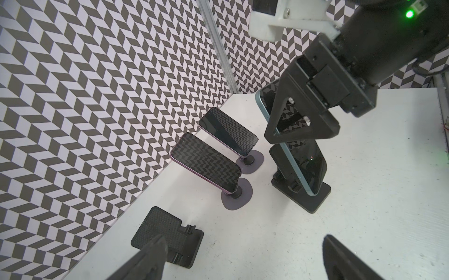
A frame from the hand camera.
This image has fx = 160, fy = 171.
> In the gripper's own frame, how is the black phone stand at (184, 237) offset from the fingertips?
left by 0.118 metres / down by 0.212 metres / forward by 0.161 metres
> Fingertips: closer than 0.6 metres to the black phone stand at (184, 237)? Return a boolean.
true
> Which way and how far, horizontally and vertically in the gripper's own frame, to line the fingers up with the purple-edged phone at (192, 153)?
left by 0.095 metres / down by 0.056 metres
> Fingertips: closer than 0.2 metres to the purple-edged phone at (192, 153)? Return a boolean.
false
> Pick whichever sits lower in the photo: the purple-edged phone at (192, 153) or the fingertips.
the fingertips
